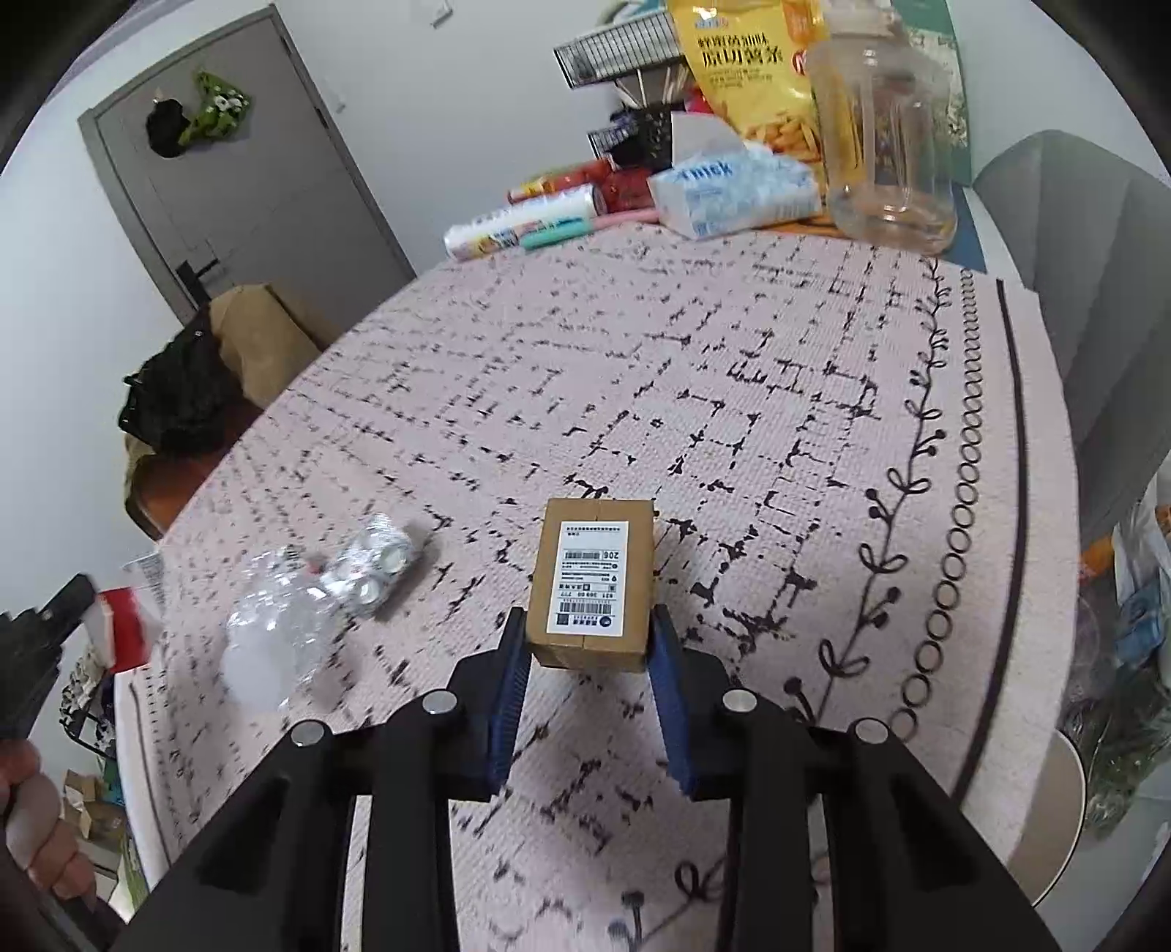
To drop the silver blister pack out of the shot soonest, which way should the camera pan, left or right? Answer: right
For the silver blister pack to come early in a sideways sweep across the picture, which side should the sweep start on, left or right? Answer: left
